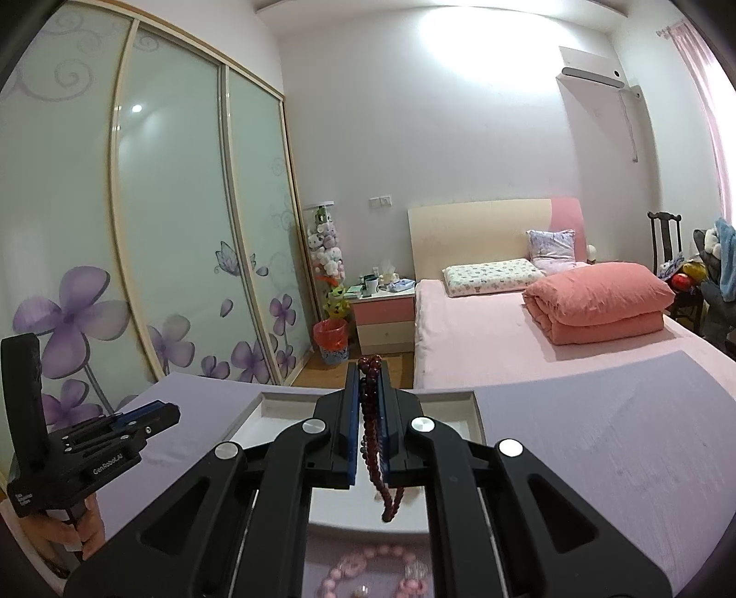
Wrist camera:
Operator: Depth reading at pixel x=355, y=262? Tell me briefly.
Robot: That's 2.32 m.
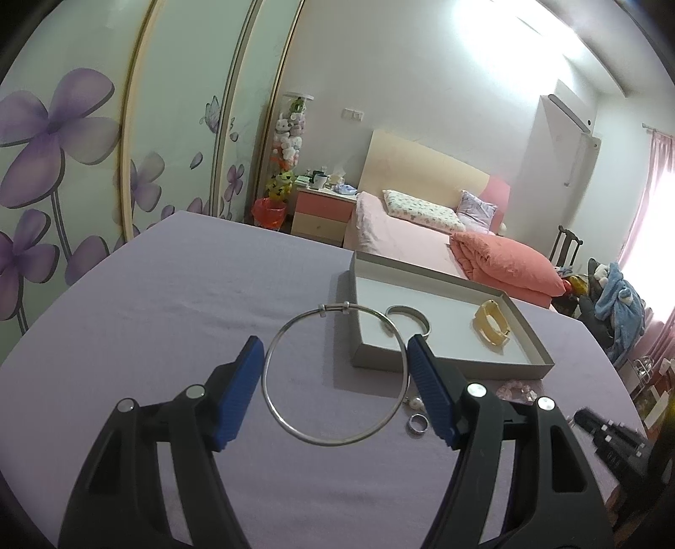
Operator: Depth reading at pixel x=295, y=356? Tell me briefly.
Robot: That's 0.25 m.
